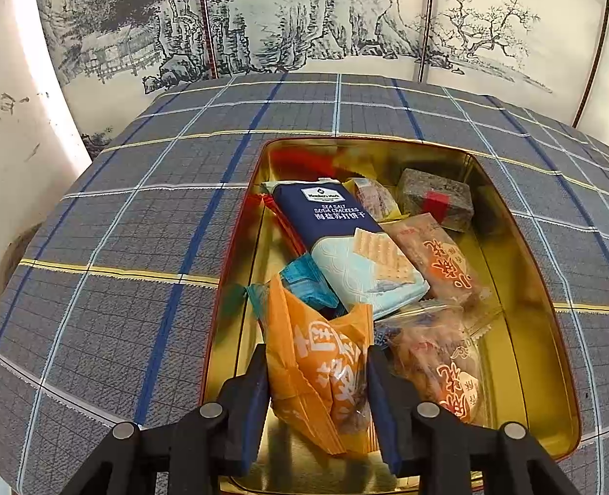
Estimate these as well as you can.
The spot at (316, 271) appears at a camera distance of 166 mm.
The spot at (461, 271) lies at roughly 173 mm from the camera.
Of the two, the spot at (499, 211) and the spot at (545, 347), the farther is the spot at (499, 211).
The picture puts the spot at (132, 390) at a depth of 149 mm.
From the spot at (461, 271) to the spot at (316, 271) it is 94 mm.
